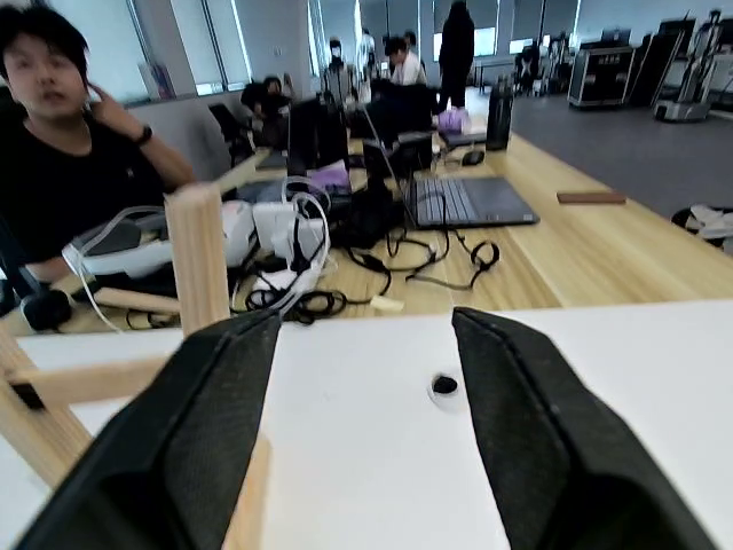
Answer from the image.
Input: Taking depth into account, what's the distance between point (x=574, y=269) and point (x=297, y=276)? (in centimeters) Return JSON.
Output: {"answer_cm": 43.5}
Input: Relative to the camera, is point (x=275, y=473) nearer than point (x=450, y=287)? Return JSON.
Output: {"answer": true}
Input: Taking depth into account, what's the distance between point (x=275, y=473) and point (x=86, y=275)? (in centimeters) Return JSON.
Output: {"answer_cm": 49.2}
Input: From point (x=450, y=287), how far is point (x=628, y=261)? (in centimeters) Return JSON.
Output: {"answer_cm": 29.0}
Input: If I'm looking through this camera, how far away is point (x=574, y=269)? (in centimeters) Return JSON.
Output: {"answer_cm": 55.0}
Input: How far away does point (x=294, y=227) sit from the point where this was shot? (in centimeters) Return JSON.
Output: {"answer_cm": 56.1}
